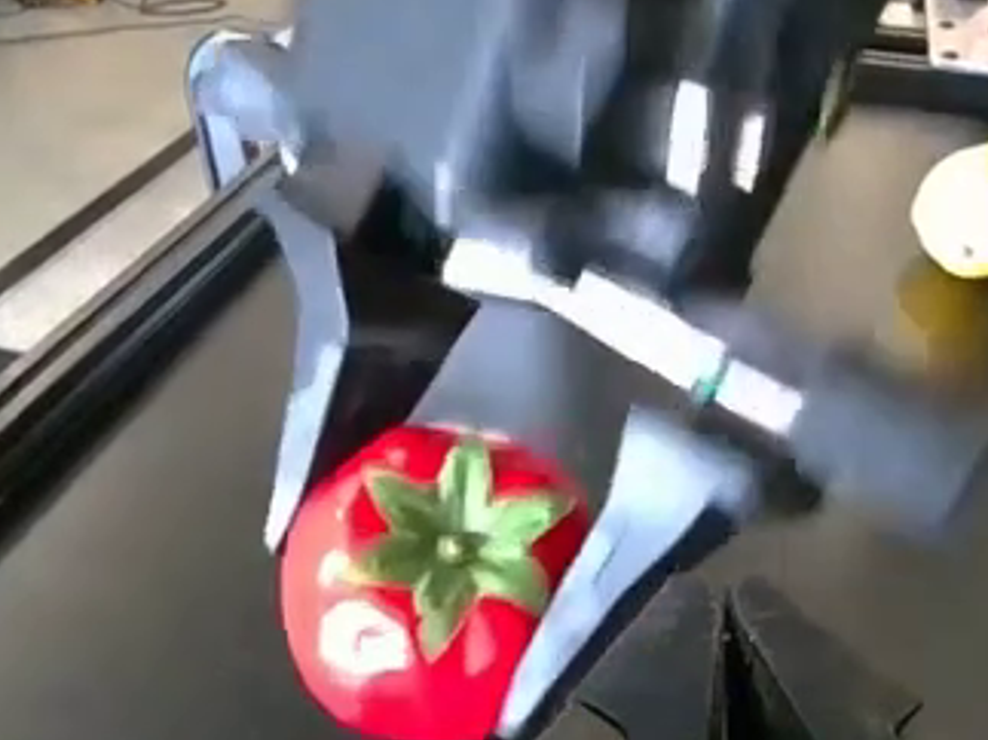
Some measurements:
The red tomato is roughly 5.7 centimeters across.
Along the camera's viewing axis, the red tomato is 20.9 centimeters out.
